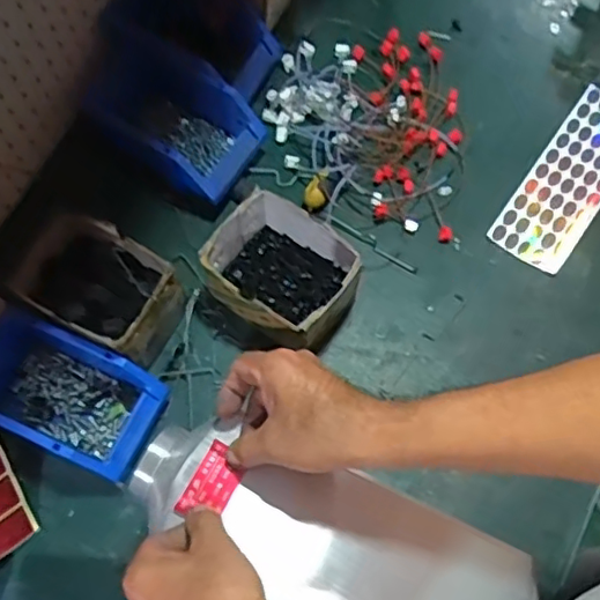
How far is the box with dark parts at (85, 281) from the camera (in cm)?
71.7
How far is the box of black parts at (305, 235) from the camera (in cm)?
73.1
